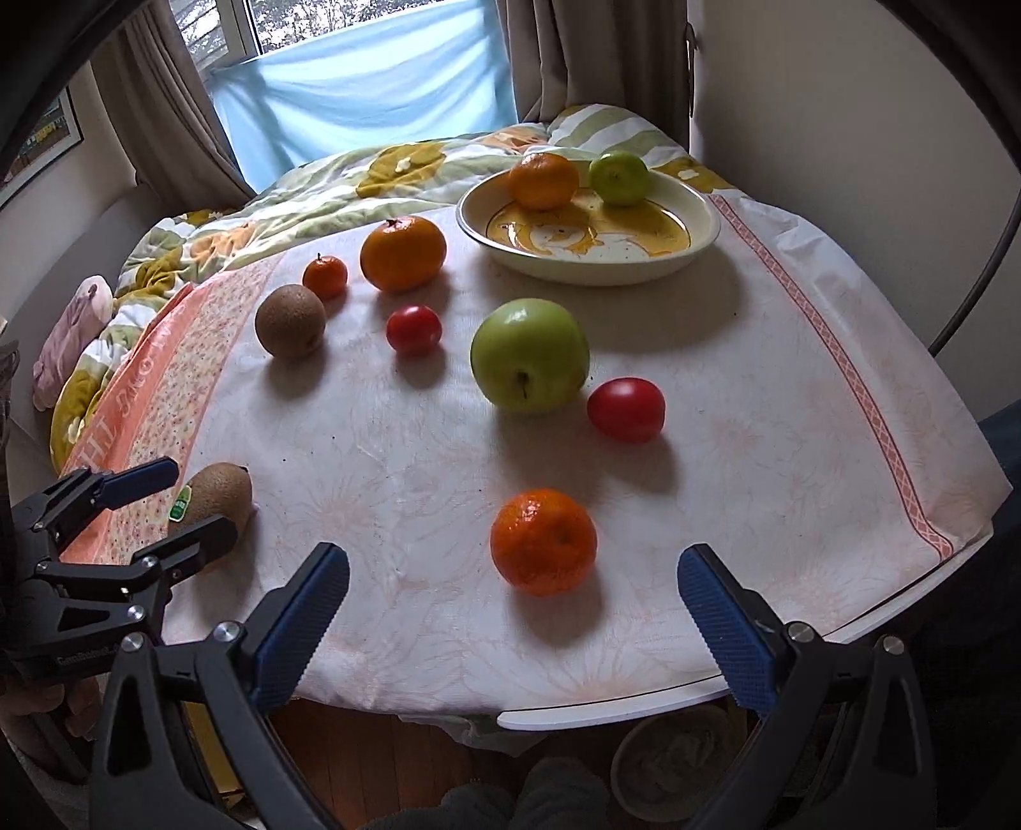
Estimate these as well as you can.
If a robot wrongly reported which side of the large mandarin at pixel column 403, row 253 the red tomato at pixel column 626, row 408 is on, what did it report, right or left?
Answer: Left.
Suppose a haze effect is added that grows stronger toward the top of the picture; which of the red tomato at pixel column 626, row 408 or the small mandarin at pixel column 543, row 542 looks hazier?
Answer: The red tomato.
